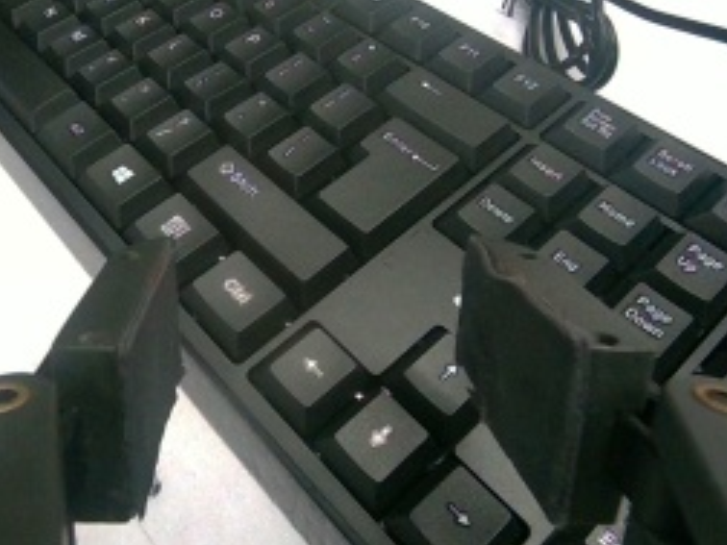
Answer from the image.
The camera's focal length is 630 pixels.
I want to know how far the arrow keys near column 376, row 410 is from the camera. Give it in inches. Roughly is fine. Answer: approx. 5 in
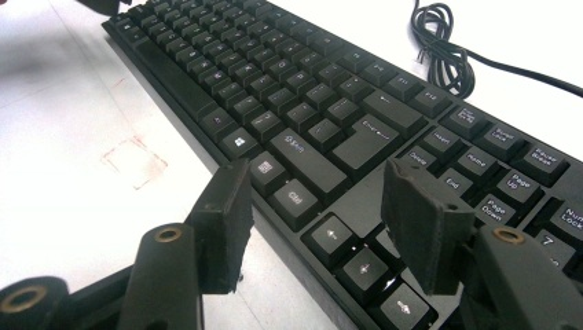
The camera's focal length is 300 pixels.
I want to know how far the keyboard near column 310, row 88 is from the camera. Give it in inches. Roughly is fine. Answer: approx. 7 in
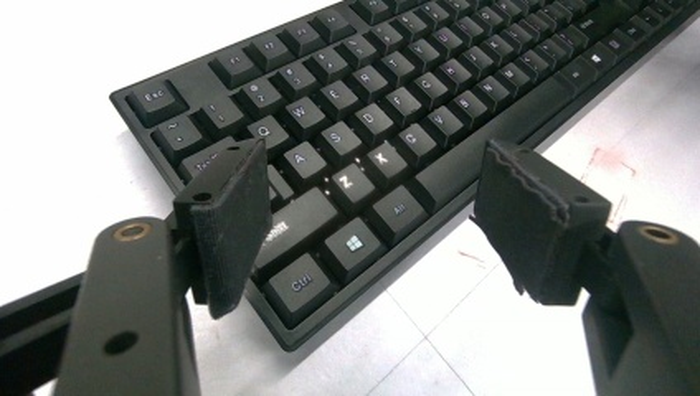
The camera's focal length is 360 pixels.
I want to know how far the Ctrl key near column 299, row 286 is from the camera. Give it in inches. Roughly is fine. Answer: approx. 5 in
